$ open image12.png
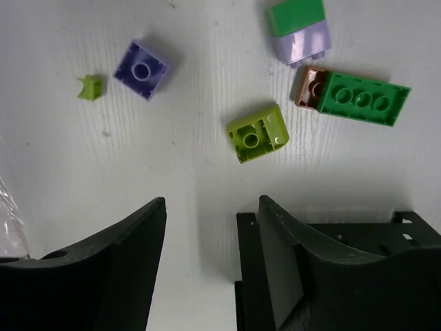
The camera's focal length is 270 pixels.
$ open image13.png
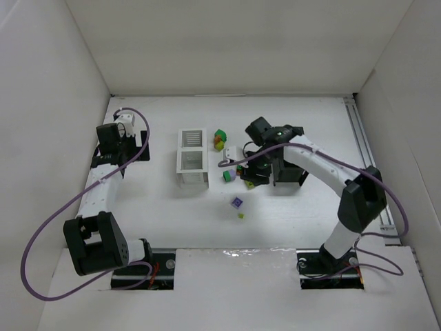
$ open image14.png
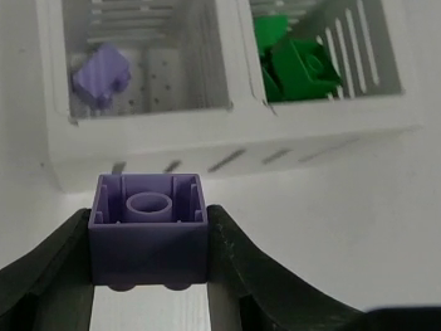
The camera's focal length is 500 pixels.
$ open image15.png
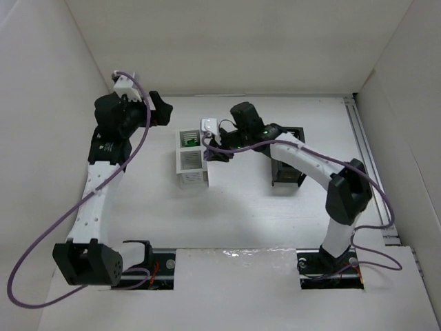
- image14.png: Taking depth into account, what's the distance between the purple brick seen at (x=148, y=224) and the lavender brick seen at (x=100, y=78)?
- ~18.7 centimeters
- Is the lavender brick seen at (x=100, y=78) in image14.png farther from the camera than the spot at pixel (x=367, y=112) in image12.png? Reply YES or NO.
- YES
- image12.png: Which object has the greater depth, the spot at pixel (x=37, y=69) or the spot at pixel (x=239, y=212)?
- The spot at pixel (x=239, y=212)
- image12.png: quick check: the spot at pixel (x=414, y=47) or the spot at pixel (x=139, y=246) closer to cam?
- The spot at pixel (x=139, y=246)
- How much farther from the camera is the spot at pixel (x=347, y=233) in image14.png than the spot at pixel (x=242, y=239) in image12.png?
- 13.3 centimeters
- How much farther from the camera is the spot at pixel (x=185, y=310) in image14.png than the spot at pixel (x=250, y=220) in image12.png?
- 7.1 centimeters
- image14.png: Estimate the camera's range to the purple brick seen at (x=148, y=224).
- ~13.1 centimeters
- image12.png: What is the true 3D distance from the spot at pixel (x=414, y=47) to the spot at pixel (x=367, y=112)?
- ~6.0 centimeters
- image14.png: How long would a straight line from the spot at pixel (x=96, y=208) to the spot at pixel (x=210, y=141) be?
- ~10.2 centimeters
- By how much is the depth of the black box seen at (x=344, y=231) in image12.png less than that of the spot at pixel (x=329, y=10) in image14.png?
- 5.7 centimeters
